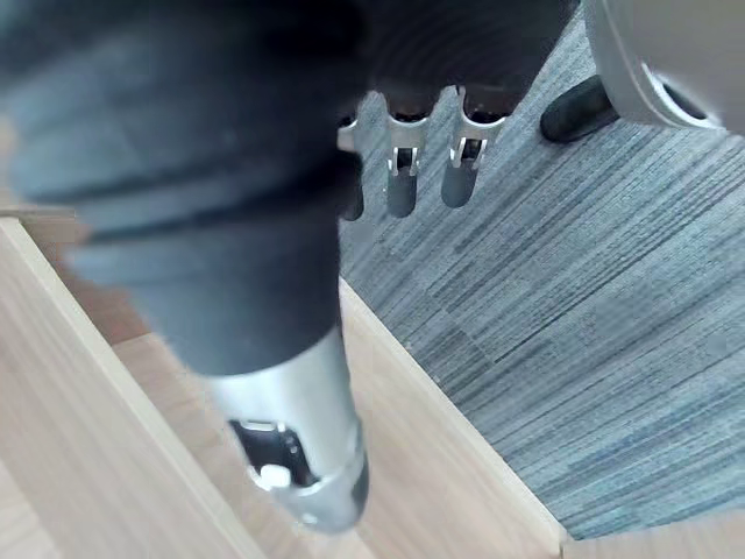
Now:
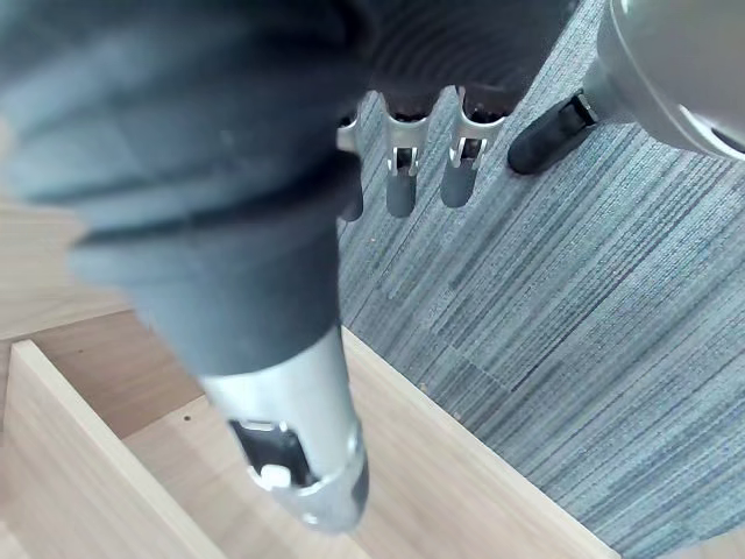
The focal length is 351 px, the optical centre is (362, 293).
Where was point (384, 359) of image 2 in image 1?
[376, 313]
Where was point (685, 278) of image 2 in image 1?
[690, 275]
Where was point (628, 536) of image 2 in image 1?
[577, 514]
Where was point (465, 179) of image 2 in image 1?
on the gripper
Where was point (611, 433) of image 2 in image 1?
[583, 416]
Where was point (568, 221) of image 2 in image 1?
[588, 199]
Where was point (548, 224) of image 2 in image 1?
[567, 199]
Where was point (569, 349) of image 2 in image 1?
[560, 329]
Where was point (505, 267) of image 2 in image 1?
[515, 237]
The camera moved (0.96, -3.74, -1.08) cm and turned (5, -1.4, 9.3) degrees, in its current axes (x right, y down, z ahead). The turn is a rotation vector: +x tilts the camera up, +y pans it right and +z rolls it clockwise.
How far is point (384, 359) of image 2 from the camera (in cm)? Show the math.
Same point in image 1: (376, 313)
Lens distortion: small
With the camera's turn undone = (376, 313) rotated by (-5, 1.4, -9.3) degrees = (390, 341)
Parallax in y = 341 − 359 = -18 px
Pixels from centre = 341 − 293 = 48 px
Depth = (focal length × move down − pixels from centre × move ahead) ÷ parallax = (351 × (-3.74) − 48 × (-1.08)) ÷ (-18) = (-1312.74 − (-51.84)) ÷ (-18) = -1260.9 ÷ (-18) = 70.1 cm
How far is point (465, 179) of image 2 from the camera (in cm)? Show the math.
Same point in image 1: it moves with the camera, so can't triangulate
Depth ≈ 16.2 cm
